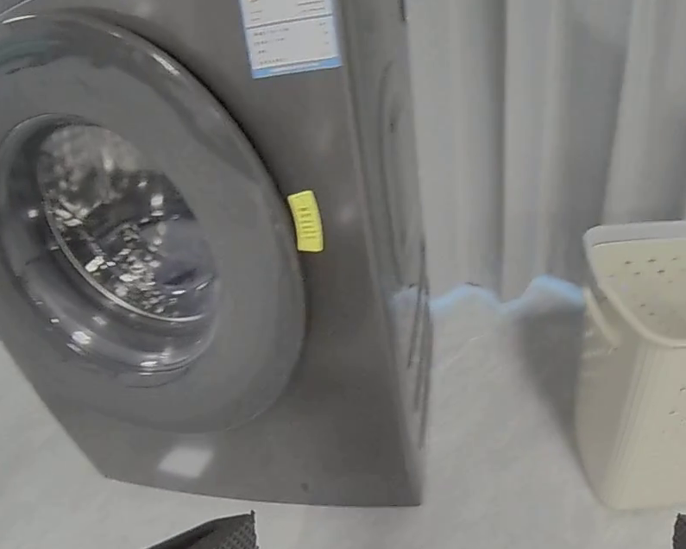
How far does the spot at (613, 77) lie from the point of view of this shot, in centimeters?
Approx. 73.2 cm
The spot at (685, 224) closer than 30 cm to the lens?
Nope
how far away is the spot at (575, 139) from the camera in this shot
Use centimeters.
Approx. 82.8 cm
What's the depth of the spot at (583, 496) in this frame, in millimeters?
Approx. 569 mm
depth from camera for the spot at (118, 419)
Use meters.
Approx. 0.631 m
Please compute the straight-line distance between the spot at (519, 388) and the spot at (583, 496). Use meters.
Approx. 0.256 m
